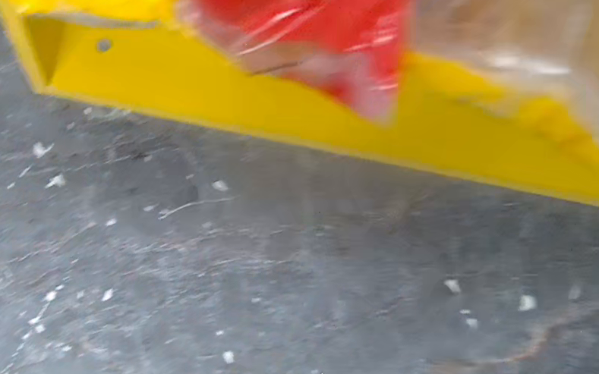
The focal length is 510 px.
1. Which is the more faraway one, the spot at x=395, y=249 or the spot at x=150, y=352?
Ranking the spot at x=395, y=249 and the spot at x=150, y=352 by depth, the farther comes out as the spot at x=395, y=249.
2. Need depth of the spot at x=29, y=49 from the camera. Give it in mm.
The spot at x=29, y=49 has a depth from the camera of 279 mm.
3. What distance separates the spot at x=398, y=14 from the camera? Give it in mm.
The estimated depth of the spot at x=398, y=14 from the camera is 174 mm.
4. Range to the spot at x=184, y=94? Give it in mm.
The depth at the spot at x=184, y=94 is 345 mm.
